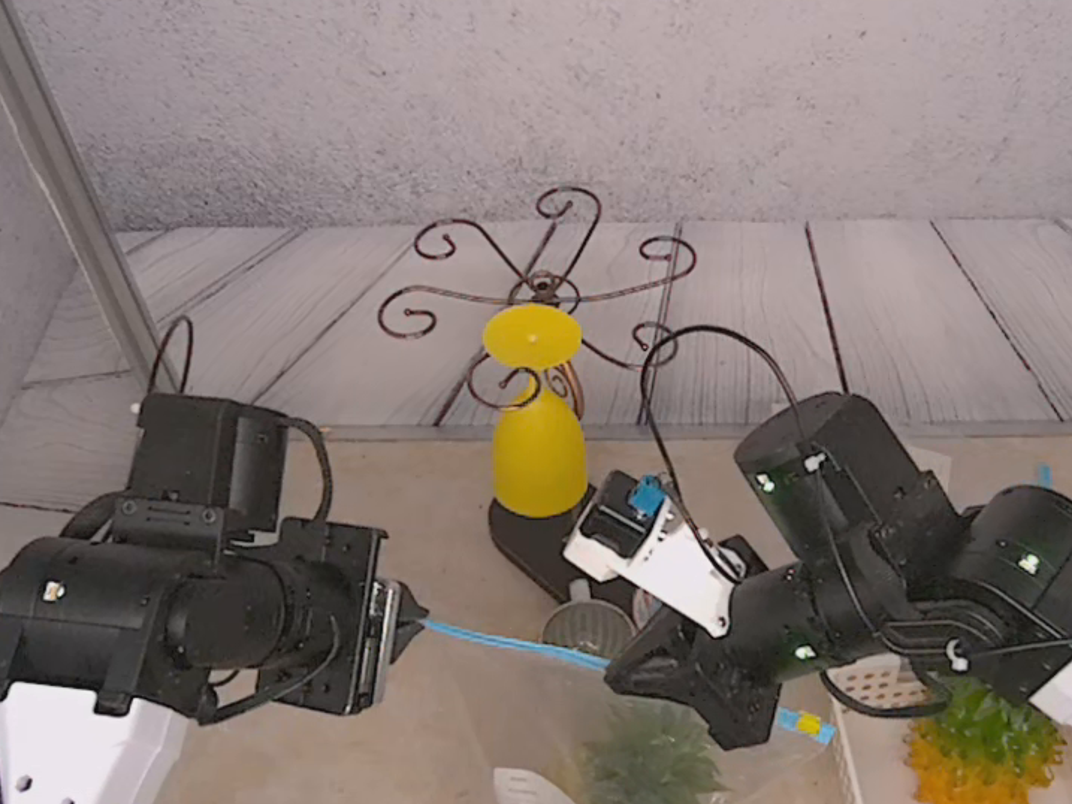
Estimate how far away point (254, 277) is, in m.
1.12
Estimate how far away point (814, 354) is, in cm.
120.2
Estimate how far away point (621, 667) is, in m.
0.62
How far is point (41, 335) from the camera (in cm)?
100.4
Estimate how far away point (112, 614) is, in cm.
43.3
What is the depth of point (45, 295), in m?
1.02
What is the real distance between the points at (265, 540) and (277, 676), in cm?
10.1
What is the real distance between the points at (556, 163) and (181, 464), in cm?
62.1
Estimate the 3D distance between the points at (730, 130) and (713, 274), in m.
0.15
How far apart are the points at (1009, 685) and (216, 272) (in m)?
0.92
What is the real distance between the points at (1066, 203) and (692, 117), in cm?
36.7
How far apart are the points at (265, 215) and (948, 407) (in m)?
0.74
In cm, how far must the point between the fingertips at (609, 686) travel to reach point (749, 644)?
11.5
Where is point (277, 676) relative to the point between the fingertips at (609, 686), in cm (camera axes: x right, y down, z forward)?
-18.0, -1.0, -3.0
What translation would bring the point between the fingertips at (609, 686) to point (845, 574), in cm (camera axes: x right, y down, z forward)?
11.1, -7.2, -14.6
